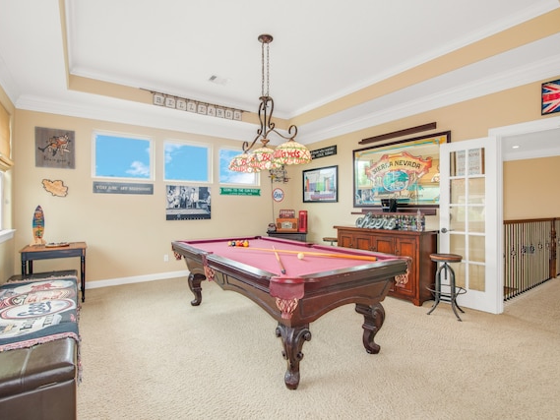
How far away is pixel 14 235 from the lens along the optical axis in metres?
3.86

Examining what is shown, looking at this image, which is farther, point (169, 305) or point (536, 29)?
point (169, 305)

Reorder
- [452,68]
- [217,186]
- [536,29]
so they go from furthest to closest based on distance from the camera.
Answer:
[217,186], [452,68], [536,29]

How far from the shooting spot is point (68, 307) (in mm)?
2237

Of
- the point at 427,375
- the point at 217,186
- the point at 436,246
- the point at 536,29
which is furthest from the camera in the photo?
the point at 217,186

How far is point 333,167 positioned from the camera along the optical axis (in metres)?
5.51

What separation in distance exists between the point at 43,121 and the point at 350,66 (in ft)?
13.8

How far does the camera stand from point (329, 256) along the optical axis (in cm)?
273

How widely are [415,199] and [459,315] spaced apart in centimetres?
157

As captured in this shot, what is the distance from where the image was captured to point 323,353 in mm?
2481

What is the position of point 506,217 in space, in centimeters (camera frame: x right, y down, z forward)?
(506, 18, 680)

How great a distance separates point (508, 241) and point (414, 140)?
75.5 inches

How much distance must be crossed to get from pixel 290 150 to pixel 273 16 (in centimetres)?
125

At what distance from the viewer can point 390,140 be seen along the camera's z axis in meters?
4.52

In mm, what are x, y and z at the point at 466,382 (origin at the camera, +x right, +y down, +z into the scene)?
(1272, 1179, 2075)

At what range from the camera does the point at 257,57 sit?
11.5 feet

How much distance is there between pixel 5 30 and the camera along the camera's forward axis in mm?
2402

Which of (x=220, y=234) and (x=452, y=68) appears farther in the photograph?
(x=220, y=234)

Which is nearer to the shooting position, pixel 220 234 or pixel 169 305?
pixel 169 305

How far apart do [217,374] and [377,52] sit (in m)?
3.58

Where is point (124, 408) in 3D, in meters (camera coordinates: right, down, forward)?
(-0.94, 1.20, 1.78)

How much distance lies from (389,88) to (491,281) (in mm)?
2610

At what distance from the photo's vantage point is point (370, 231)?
13.6ft
